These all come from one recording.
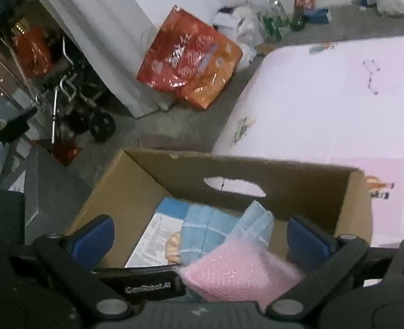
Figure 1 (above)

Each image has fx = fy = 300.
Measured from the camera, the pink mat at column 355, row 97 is 0.37m away.
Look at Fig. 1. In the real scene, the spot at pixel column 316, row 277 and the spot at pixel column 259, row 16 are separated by 1.64m, point to point.
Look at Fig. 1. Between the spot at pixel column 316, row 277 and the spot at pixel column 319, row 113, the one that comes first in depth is the spot at pixel column 316, row 277.
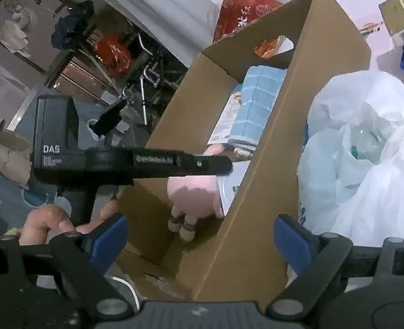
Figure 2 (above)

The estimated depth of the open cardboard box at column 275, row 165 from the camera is 0.23m.
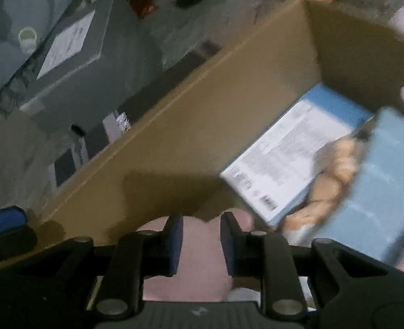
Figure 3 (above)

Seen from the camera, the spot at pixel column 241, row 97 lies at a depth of 0.23m.
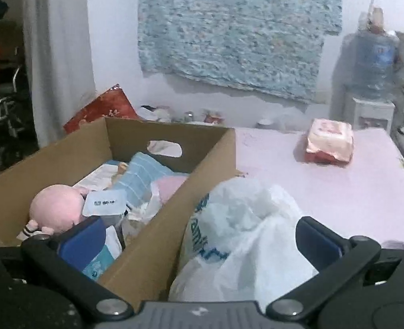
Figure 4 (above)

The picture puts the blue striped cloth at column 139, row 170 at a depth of 0.53m.
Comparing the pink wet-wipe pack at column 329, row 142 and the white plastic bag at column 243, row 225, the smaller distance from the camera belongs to the white plastic bag.
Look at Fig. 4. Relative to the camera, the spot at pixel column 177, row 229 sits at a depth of 0.33m.
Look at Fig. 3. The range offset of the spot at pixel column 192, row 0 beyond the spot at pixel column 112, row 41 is 0.61m.
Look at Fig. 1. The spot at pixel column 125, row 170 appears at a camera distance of 0.35m.
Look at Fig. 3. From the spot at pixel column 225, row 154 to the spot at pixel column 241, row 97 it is 0.05m.
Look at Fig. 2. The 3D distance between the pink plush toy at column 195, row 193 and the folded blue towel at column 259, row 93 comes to 0.17m.
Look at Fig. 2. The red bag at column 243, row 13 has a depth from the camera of 1.43m.
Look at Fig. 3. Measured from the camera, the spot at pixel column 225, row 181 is 0.28m away.
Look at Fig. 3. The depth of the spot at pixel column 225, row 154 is 0.26m.
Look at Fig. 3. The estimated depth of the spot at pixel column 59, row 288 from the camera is 0.06m.
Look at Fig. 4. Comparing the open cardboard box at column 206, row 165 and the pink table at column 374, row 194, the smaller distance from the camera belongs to the open cardboard box.
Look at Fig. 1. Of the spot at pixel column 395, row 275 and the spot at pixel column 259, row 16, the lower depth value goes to the spot at pixel column 395, row 275.
